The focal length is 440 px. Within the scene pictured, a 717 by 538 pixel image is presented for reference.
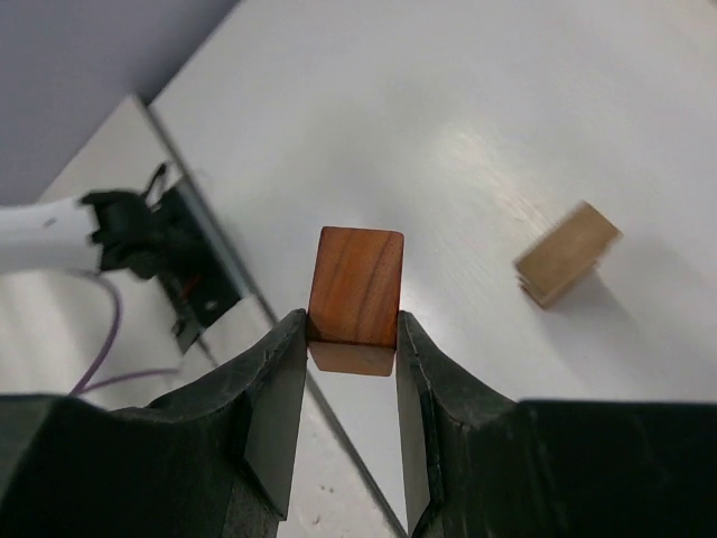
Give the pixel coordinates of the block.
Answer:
(355, 296)

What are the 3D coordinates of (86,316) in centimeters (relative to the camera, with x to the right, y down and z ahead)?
(-43.0, 7.6, 66.8)

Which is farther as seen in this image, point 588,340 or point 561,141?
point 561,141

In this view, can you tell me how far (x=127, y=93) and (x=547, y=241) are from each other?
68.2cm

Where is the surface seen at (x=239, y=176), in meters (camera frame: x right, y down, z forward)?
(-0.172, -0.121, 0.589)

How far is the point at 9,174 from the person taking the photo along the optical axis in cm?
68.4

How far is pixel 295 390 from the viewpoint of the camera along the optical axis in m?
0.12

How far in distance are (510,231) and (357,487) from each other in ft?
1.01

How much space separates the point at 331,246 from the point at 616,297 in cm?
34.0

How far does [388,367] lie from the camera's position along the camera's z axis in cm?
16.2

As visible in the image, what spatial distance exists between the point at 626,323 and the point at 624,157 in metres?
0.15

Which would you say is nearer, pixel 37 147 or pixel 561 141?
pixel 561 141

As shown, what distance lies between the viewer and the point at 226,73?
2.051 feet

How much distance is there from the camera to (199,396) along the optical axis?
7.7 centimetres

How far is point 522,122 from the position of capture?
45.0cm

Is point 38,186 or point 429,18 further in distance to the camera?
point 38,186

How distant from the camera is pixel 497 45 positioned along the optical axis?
0.47m

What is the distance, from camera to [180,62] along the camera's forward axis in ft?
2.25
